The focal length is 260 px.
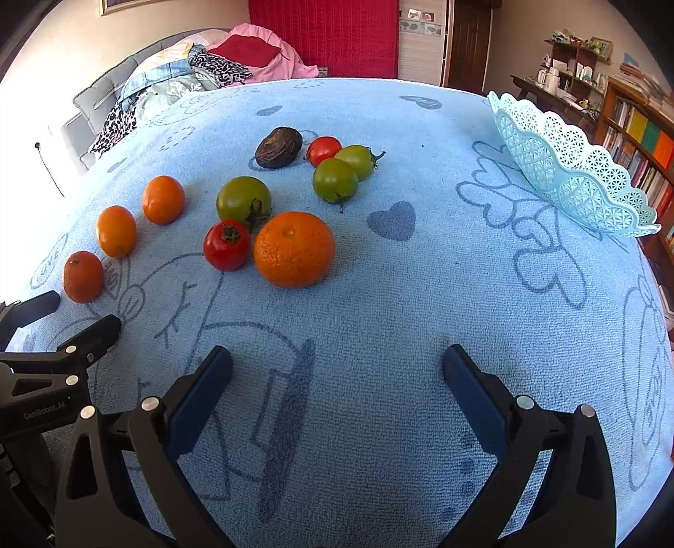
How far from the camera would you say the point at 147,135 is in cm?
29.4

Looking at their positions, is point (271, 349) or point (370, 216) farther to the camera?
point (370, 216)

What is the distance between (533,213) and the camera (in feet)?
0.50

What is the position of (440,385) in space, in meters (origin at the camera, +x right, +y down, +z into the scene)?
(0.047, 0.048, 0.100)

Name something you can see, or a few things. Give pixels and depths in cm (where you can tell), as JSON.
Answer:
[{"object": "basket", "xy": [577, 177]}, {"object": "glossy red tomato", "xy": [226, 244], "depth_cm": 12.5}, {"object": "small red tomato", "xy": [323, 150], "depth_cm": 18.1}, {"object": "blue terry towel", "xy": [379, 295], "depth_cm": 12.8}, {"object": "pebbly tangerine", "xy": [294, 249], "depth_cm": 11.2}, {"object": "round green tomato", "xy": [243, 201], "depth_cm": 13.9}]

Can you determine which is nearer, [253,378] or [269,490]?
[269,490]

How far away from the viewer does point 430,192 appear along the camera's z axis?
0.17m

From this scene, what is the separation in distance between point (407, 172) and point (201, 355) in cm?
18.8

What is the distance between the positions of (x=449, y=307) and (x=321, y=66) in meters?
3.22

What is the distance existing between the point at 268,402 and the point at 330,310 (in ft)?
0.17

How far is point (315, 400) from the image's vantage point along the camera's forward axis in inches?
3.97

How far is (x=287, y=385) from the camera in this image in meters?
0.10

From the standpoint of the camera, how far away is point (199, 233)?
16.0cm

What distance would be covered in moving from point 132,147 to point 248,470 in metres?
0.44

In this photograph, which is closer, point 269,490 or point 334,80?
point 269,490

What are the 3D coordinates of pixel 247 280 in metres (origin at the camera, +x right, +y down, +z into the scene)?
(-0.048, 0.002, 0.137)

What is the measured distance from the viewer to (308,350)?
0.11 m

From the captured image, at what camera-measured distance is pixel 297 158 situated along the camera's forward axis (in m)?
0.21
